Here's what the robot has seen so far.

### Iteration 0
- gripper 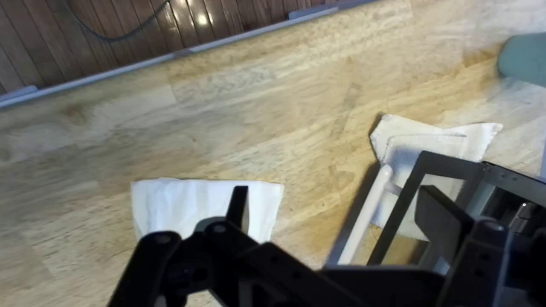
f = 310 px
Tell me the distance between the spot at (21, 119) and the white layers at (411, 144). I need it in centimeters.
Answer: 43.5
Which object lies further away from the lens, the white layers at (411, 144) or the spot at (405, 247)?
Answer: spot at (405, 247)
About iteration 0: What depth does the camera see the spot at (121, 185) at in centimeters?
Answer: 32.2
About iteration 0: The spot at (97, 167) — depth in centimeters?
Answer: 30.8

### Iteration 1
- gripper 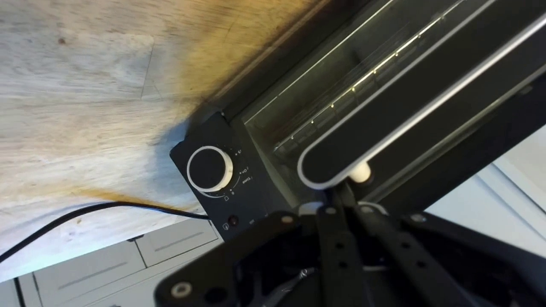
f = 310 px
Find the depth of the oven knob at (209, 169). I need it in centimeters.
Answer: 28.8
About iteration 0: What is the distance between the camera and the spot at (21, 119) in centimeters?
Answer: 27.3
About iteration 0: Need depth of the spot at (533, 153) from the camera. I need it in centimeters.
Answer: 52.8
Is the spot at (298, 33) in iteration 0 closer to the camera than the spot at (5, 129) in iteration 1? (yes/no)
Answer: No
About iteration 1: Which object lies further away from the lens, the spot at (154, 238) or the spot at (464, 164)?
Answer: spot at (154, 238)
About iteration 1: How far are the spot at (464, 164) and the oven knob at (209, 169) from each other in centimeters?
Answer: 21.4
